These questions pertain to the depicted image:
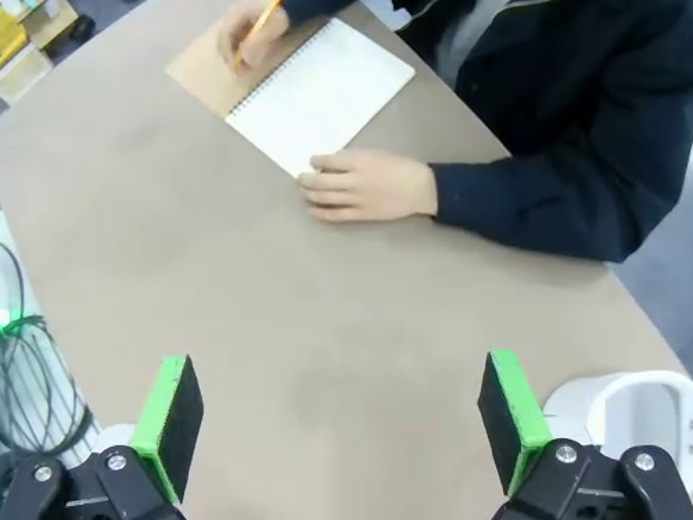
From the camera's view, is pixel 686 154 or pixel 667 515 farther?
pixel 686 154

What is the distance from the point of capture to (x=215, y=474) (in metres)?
0.514

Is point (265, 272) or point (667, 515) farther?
point (265, 272)

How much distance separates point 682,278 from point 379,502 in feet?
4.588

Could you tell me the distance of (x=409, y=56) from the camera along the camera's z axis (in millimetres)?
623

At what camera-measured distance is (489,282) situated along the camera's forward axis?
54.5 cm

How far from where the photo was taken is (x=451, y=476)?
497mm

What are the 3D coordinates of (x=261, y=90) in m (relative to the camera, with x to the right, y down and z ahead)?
(-0.113, -0.218, 0.623)

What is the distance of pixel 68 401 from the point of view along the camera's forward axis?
2.243ft

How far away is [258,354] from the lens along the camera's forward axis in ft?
1.783

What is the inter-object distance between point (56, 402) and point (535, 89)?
32.53 inches

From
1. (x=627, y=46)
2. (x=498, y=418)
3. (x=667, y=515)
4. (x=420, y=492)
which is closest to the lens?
(x=667, y=515)

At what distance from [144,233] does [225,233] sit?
0.349ft

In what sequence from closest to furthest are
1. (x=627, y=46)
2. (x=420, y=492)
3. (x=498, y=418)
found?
(x=498, y=418), (x=627, y=46), (x=420, y=492)

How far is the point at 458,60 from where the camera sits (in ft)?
2.168

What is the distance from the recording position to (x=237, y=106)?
62.0 centimetres

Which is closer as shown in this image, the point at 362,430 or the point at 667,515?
the point at 667,515

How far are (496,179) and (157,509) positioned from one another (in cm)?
48.9

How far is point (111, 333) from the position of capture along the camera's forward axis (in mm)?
560

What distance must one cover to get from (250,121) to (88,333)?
333 mm

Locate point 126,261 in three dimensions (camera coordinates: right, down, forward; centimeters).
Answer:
(-27.0, 0.3, 58.1)

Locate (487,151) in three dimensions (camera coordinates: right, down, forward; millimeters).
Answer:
(169, -131, 583)

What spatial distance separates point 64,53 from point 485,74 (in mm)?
1863
